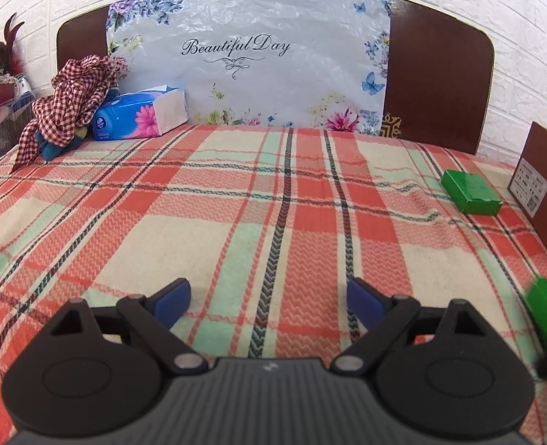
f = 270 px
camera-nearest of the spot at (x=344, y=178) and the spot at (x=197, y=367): the spot at (x=197, y=367)
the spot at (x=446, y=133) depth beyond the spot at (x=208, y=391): 13.1 in
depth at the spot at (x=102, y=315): 3.1 in
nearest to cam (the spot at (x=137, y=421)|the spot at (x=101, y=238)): the spot at (x=137, y=421)
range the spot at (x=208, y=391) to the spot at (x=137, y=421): 0.7 in
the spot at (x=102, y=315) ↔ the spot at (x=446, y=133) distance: 19.9 in
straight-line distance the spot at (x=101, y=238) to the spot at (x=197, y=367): 6.5 in
